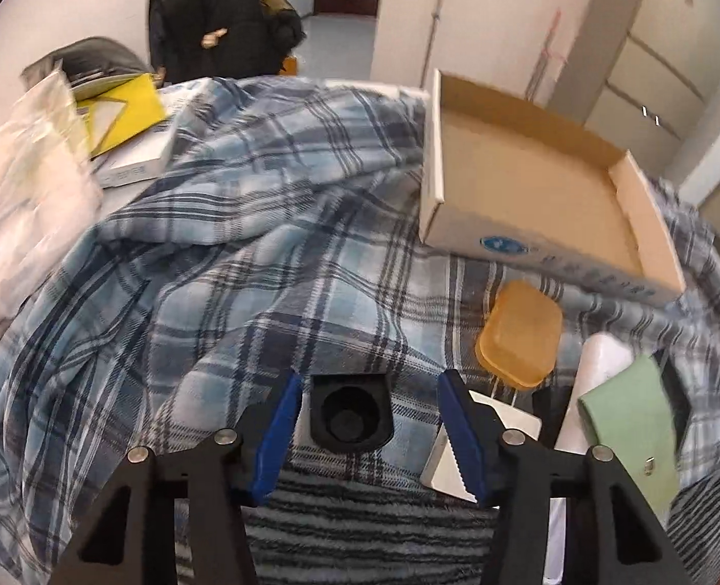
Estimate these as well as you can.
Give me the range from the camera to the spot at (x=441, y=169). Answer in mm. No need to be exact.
In this image, the depth of the spot at (x=441, y=169) is roughly 162 mm.

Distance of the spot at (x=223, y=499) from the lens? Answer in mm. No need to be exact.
The spot at (x=223, y=499) appears at a camera distance of 53 mm.

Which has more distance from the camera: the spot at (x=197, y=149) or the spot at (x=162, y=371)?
Of the two, the spot at (x=162, y=371) and the spot at (x=197, y=149), the farther is the spot at (x=197, y=149).

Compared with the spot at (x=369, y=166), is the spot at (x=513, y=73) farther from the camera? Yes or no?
Yes

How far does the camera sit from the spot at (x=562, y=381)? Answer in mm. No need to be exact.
The estimated depth of the spot at (x=562, y=381) from the camera is 156 mm.

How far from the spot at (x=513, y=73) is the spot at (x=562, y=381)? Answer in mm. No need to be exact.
As the crow flies, the spot at (x=562, y=381) to the spot at (x=513, y=73) is 1620 mm.

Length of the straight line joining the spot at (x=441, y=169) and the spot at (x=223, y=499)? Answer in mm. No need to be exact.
Measured in 3D, the distance from the spot at (x=441, y=169) to the spot at (x=223, y=499) is 174 mm.

